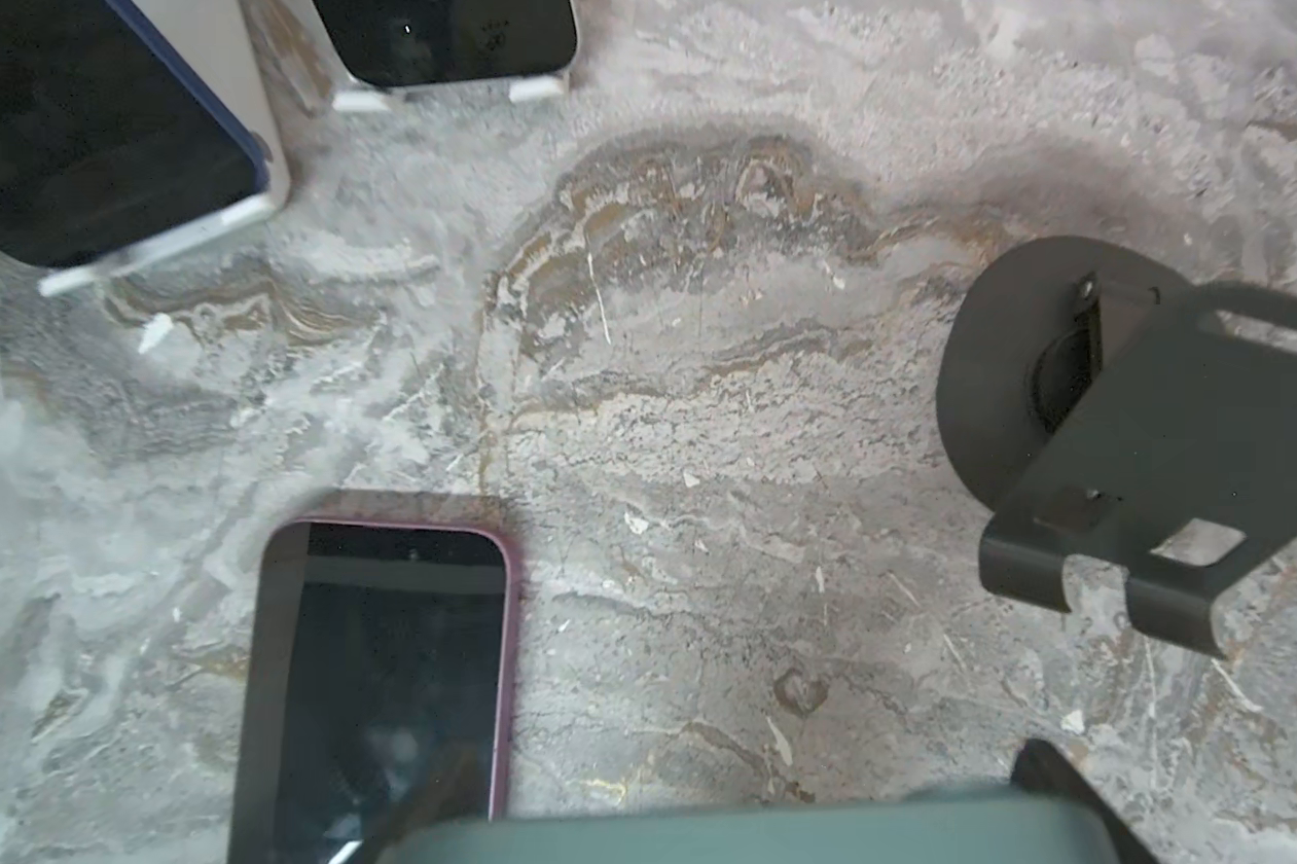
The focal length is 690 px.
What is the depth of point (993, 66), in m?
0.214
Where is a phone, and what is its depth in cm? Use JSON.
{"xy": [382, 653], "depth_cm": 18.7}
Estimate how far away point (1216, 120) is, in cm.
20.9
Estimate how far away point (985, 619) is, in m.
0.192
